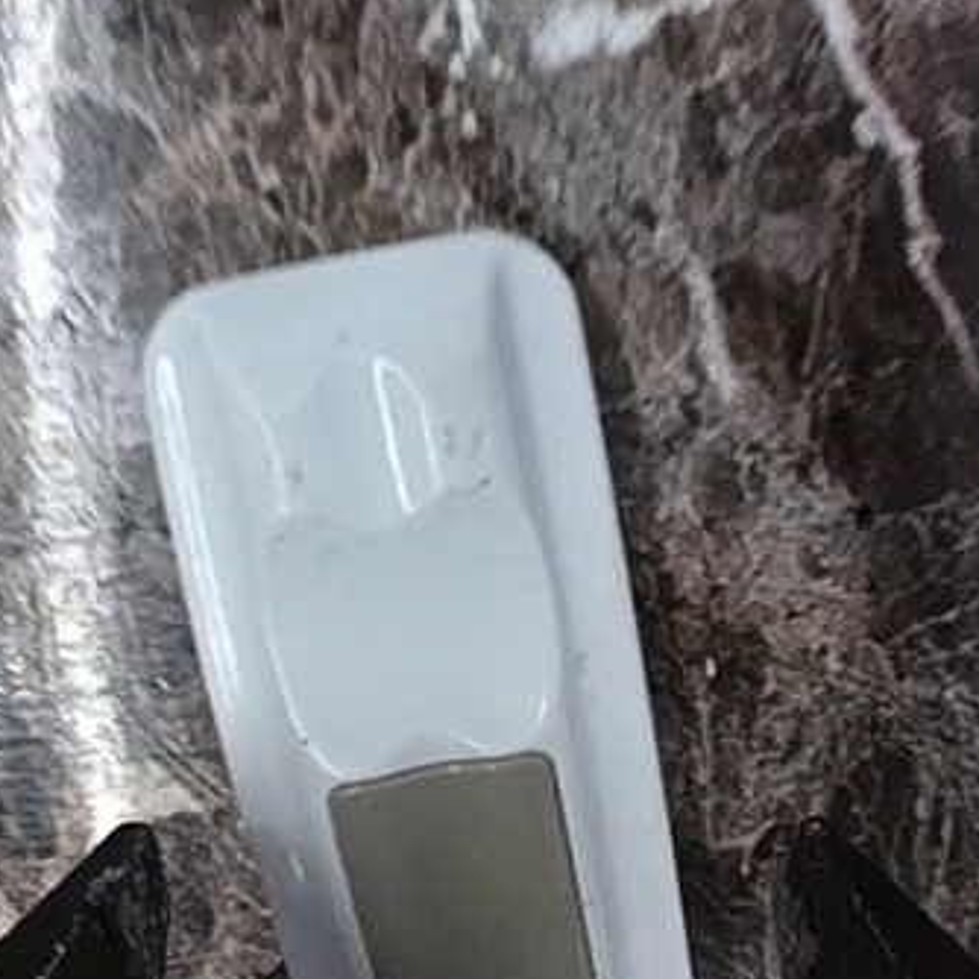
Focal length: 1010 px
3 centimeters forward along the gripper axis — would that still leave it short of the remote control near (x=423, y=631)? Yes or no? no
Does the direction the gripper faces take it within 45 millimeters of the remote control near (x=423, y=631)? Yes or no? yes
